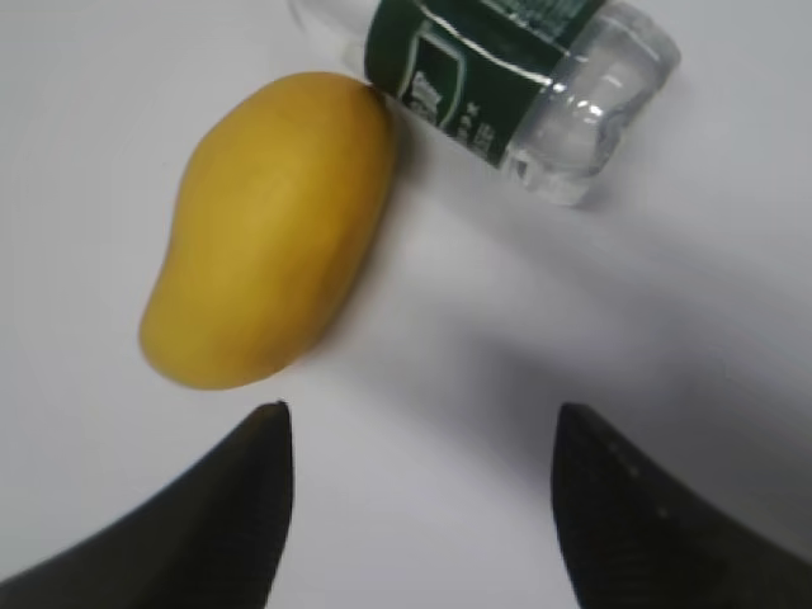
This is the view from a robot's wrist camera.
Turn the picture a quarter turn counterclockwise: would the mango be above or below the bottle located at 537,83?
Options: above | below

below

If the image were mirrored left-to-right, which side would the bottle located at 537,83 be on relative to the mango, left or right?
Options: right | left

left

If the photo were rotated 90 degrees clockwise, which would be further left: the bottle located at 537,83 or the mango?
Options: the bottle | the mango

the mango

